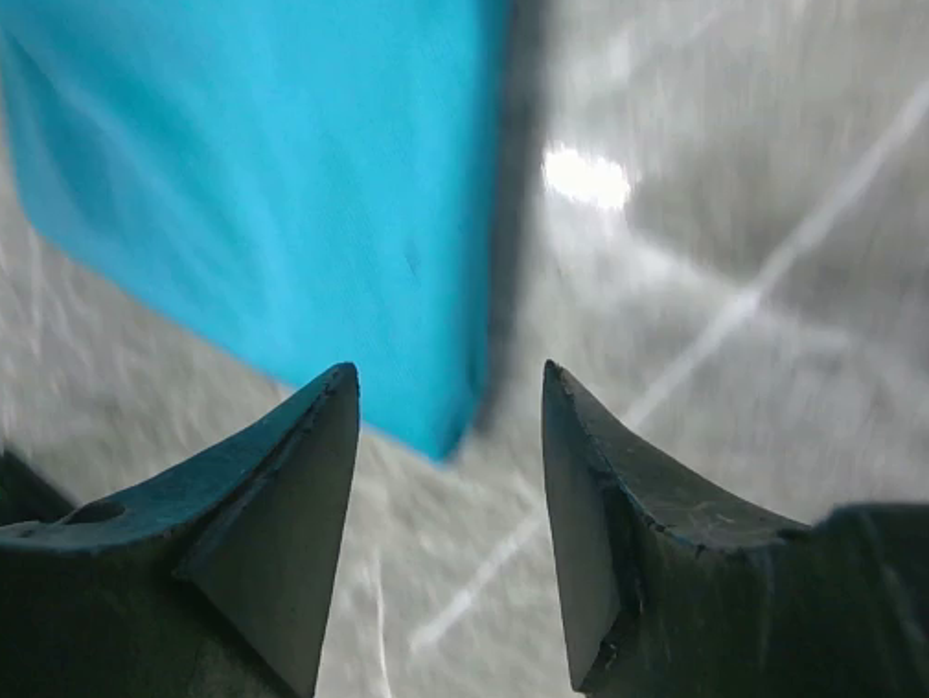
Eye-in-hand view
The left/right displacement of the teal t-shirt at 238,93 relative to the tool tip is 3 inches to the left.
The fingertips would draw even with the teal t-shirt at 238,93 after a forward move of 4 inches.
